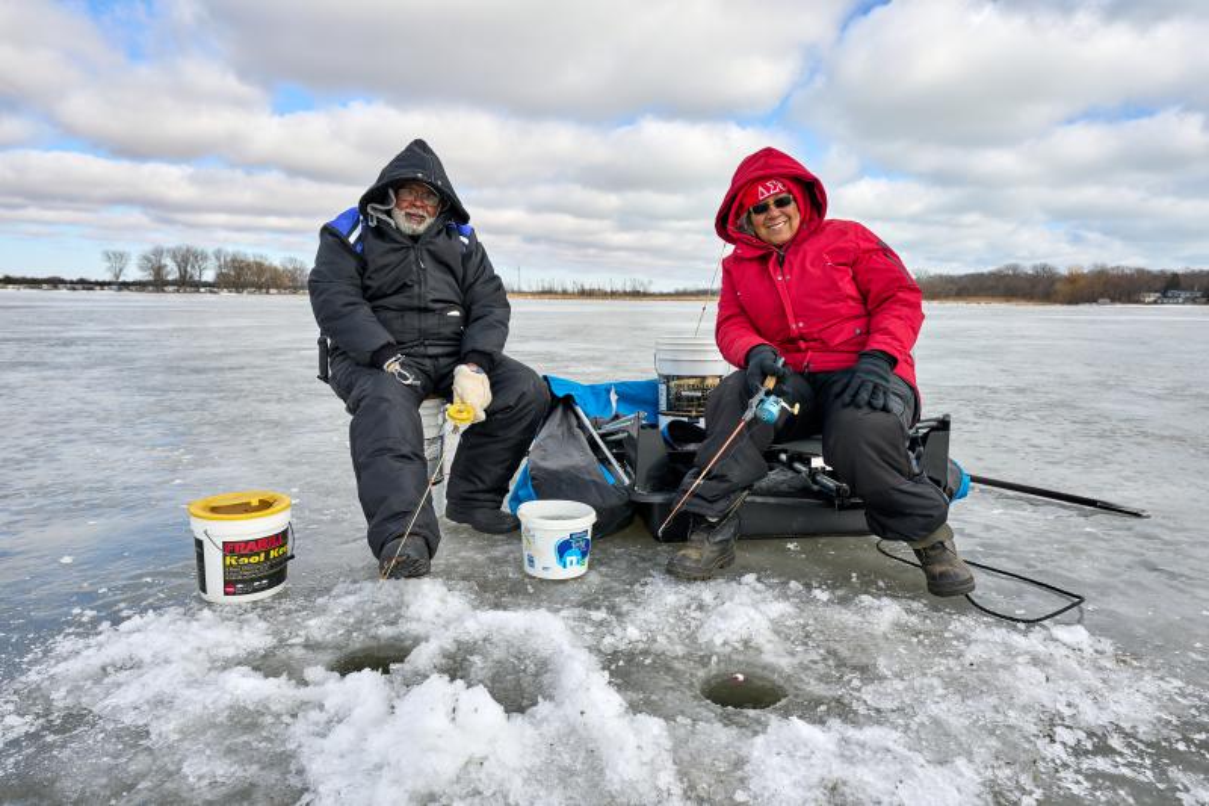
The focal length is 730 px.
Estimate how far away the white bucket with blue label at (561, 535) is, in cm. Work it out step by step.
Opposite edges: (556, 499), (556, 580)
Physical size ≈ 27.2 cm
Apparent size = 580 - 499 = 81 px
Depth = focal length × physical size / apparent size = 730 × 27.2 / 81 = 245.1 cm
